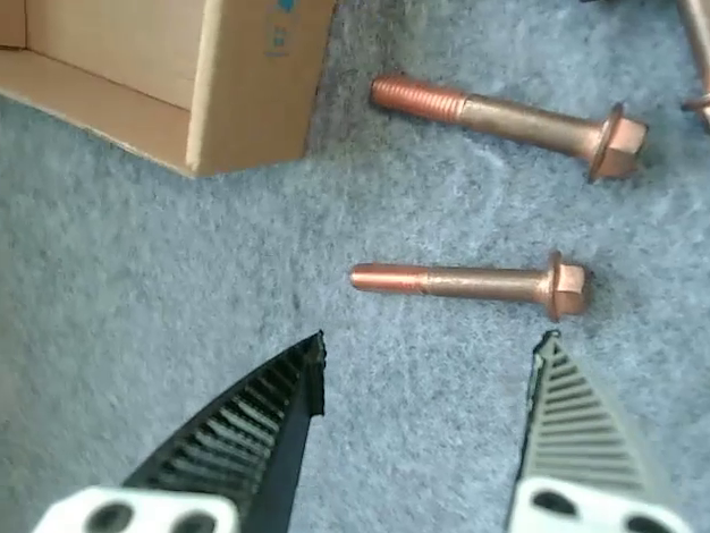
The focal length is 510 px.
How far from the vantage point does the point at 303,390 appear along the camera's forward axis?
0.110 metres

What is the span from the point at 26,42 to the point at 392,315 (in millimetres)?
189

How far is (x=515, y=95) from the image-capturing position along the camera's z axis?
0.144m

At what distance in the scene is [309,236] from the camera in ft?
0.624

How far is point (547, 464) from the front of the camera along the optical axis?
0.083m

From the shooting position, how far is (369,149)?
170 mm

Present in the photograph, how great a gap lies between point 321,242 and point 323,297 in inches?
0.85

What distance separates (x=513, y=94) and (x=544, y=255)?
4.7 cm

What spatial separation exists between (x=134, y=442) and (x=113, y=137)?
0.637 ft

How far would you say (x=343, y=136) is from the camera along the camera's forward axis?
173 millimetres

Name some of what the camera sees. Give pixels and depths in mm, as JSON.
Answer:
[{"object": "bolt", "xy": [468, 282], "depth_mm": 162}]

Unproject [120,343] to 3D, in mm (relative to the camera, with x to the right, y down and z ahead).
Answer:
(-120, 39, 264)

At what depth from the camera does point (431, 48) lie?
5.98 inches

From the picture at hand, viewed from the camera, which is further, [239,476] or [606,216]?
[606,216]

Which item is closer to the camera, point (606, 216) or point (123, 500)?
point (123, 500)

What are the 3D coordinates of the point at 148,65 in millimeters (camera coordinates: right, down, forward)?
(-81, -79, 201)

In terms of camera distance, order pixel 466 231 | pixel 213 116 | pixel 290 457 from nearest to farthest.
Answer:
pixel 290 457
pixel 213 116
pixel 466 231

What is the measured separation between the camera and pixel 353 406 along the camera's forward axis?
201mm
